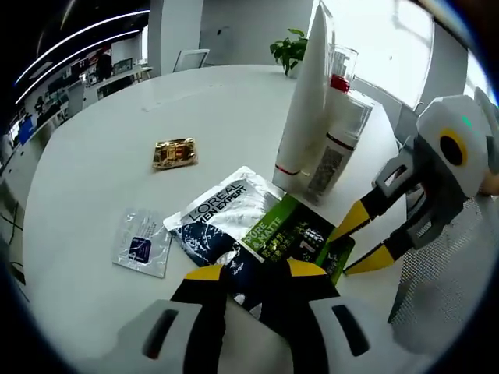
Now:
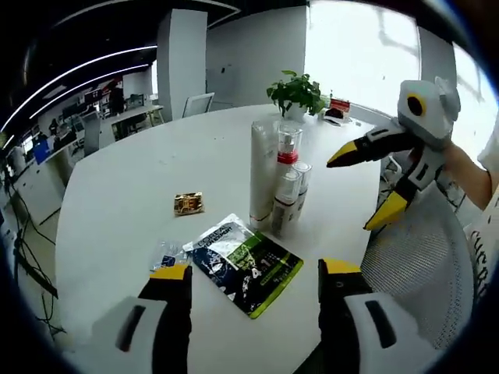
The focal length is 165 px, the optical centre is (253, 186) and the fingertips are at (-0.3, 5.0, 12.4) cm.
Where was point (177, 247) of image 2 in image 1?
[155, 223]
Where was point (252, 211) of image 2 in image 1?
[285, 159]
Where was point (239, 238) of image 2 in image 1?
[260, 205]
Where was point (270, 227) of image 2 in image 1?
[304, 186]
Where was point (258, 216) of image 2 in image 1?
[293, 167]
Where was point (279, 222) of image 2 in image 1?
[326, 178]
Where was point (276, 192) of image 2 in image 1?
[330, 129]
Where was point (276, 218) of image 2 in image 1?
[321, 171]
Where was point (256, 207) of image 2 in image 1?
[294, 153]
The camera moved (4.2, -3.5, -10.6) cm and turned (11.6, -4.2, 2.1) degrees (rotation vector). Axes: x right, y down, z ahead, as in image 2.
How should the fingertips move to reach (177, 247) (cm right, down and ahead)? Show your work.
Same point in image 1: (155, 223)
Lens distortion: too large to triangulate
Estimated depth: about 24.2 cm
Right of the camera: about -12.7 cm
Down from the camera: about 10.2 cm
Offset = (right, down, depth) - fingertips = (-12.7, 10.2, 24.2) - (-0.3, 5.0, 12.4) = (-12.4, 5.2, 11.8) cm
Between the fingers? no
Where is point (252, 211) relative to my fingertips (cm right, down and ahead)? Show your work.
Same point in image 1: (285, 159)
Lens distortion: small
Corrected for the turn = (285, 159) rotated by (-11.6, 4.2, -2.1) degrees = (297, 191)
Disparity in x = 297 - 252 = 45 px
Pixels from centre = 297 - 253 = 44 px
Depth = (focal length * move right - pixels from centre * move ahead) / disparity = (165 * 4.2 - 44 * (-10.6)) / 45 = (693 - (-466.4)) / 45 = 1159.4 / 45 = 25.8 cm
Right of the camera = (x - centre x) * depth / focal length = (252 - 253) * 25.8 / 165 = -0.2 cm
Down from the camera = (y - centre y) * depth / focal length = (211 - 186) * 25.8 / 165 = 3.9 cm
Offset = (right, down, depth) - fingertips = (-0.2, 3.9, 25.8) - (-0.3, 5.0, 12.4) = (0.1, -1.1, 13.4) cm
Between the fingers? no
